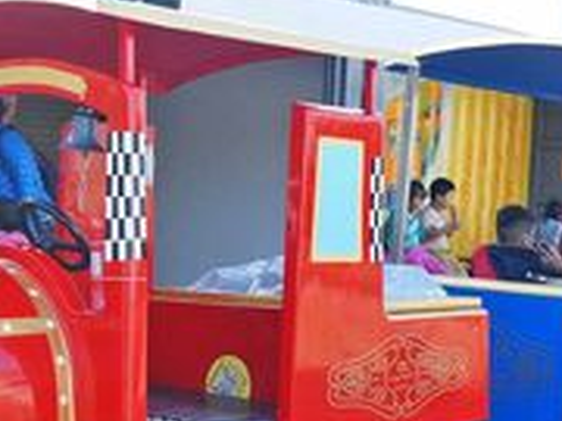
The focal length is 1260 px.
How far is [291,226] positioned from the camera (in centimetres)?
478

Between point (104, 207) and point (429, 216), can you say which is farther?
point (429, 216)

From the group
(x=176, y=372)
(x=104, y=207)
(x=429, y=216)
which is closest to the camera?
(x=104, y=207)

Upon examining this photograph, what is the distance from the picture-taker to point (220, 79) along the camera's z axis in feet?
35.2

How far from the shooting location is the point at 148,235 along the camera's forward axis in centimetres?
439

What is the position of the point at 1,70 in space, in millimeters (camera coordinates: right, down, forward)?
(-1021, -510, 4617)

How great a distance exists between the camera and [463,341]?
5646 mm

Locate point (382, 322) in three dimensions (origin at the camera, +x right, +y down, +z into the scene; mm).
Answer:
(414, 463, 5159)

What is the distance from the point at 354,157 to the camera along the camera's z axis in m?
5.01

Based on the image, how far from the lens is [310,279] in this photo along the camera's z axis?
190 inches

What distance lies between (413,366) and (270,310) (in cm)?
65

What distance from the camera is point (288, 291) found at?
4.77 metres

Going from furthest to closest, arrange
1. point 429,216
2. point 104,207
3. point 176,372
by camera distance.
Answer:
point 429,216 > point 176,372 > point 104,207

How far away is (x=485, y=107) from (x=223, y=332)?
26.3ft

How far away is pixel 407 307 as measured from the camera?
536 cm

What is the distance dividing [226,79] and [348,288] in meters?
5.87

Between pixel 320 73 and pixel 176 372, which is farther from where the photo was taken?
pixel 320 73

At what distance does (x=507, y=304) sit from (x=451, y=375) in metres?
1.62

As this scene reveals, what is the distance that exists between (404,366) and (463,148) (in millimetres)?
7671

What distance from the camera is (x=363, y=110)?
516cm

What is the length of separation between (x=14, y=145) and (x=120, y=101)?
0.88 metres

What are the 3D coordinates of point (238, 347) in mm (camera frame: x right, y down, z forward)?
(-185, 602, 5474)
